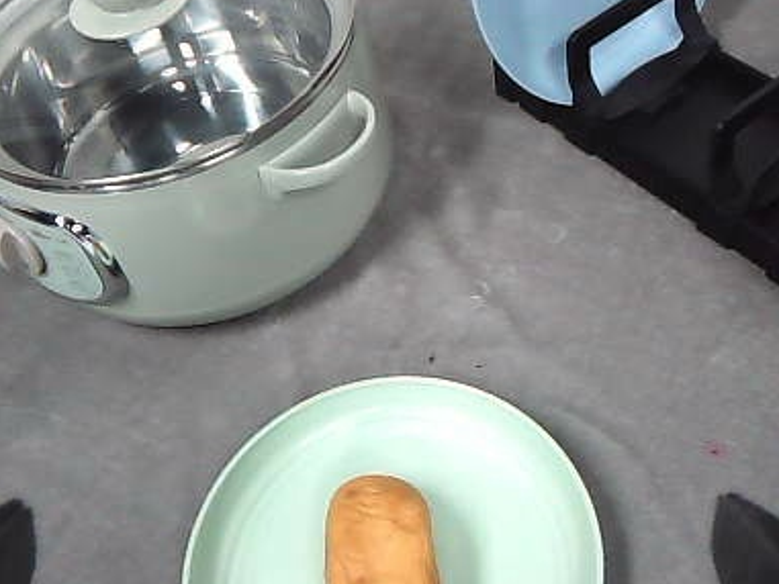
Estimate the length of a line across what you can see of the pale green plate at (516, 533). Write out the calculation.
Physical span: about 19.9 cm
Edge pixels: (185, 581), (602, 581)
Span in the image = 602 - 185 = 417 px
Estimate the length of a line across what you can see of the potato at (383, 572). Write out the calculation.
Physical span: about 4.9 cm
Edge pixels: (326, 579), (436, 567)
Span in the image = sqrt((436 - 326)^2 + (579 - 567)^2) = 111 px
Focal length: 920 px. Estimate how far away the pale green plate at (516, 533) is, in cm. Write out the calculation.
Depth = focal length * physical span / span in the image = 920 * 19.9 / 417 = 43.9 cm
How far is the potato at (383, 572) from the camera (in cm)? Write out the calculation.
Depth = focal length * physical span / span in the image = 920 * 4.9 / 111 = 40.6 cm
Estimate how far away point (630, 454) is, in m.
0.48
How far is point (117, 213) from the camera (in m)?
0.47
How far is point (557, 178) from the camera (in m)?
0.61
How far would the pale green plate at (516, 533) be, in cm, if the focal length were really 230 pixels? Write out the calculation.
Depth = focal length * physical span / span in the image = 230 * 19.9 / 417 = 11.0 cm
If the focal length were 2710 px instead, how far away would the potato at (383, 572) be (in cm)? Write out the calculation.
Depth = focal length * physical span / span in the image = 2710 * 4.9 / 111 = 119.6 cm
